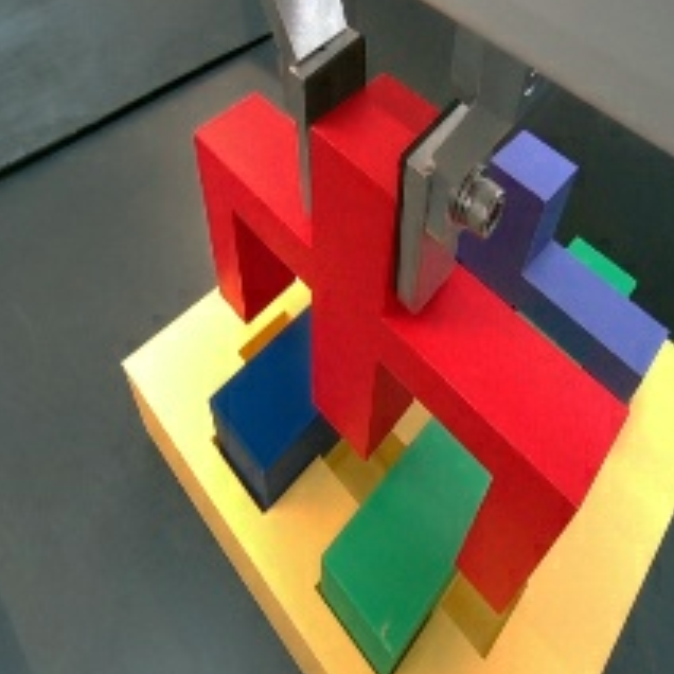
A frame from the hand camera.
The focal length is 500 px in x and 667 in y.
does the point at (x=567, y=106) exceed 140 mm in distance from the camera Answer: Yes
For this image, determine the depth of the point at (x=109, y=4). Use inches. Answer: Approx. 17.4 in
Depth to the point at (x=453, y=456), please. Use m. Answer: Approx. 0.205 m
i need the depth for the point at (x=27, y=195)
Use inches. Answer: Approx. 15.5 in
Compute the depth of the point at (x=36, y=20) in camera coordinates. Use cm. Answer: Approx. 41.3 cm
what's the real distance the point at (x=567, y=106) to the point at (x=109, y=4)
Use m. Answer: Approx. 0.390 m
